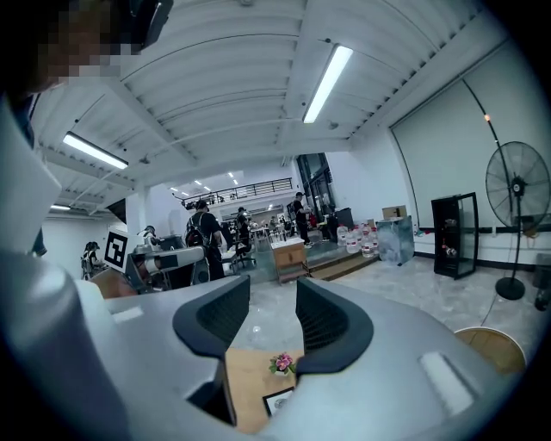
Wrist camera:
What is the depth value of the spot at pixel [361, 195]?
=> 312 cm from the camera.
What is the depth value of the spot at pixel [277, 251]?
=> 231 cm from the camera.
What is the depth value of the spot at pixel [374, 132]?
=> 212 cm from the camera.
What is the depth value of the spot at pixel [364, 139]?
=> 247 cm from the camera.
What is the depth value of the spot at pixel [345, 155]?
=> 329 cm from the camera.
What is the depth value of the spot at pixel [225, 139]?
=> 219 cm from the camera.
